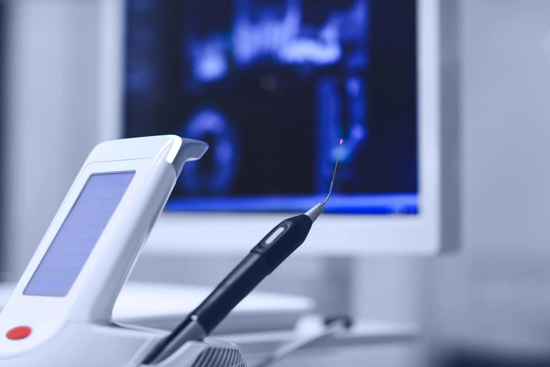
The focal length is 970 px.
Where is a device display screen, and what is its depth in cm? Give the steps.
Location: (79, 234)
Endpoints: (39, 294), (119, 172)
Apparent size = √((119 - 39)² + (294 - 172)²) = 146 px
True size ≈ 8.8 cm
Depth = focal length × true size / apparent size = 970 × 8.8 / 146 = 58.5 cm
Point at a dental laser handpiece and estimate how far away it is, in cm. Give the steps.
Location: (242, 279)
Endpoints: (143, 362), (341, 144)
Apparent size = √((341 - 143)² + (362 - 144)²) = 294 px
True size ≈ 16.2 cm
Depth = focal length × true size / apparent size = 970 × 16.2 / 294 = 53.4 cm
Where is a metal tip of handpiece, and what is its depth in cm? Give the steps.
Location: (320, 206)
Endpoints: (312, 221), (342, 139)
Apparent size = √((342 - 312)² + (221 - 139)²) = 87 px
True size ≈ 5.1 cm
Depth = focal length × true size / apparent size = 970 × 5.1 / 87 = 56.9 cm
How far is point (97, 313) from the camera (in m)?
0.542
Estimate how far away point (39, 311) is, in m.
0.557
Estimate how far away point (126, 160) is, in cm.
59.6
